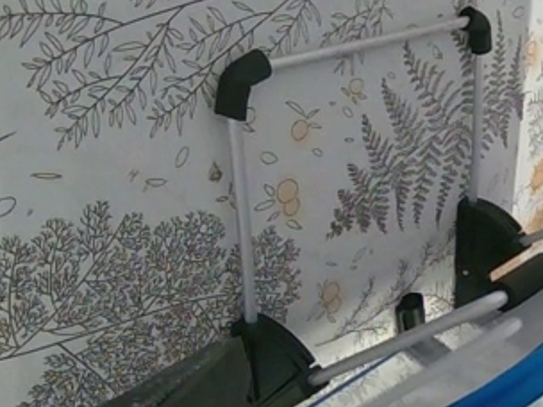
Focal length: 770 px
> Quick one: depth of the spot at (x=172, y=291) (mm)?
282 millimeters
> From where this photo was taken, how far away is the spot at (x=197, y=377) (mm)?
123 millimeters
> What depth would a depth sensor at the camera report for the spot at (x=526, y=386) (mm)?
149 millimeters
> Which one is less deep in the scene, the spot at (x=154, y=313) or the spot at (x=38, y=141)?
the spot at (x=38, y=141)
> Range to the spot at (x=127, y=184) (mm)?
258 millimeters
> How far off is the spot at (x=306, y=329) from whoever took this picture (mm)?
337 millimeters
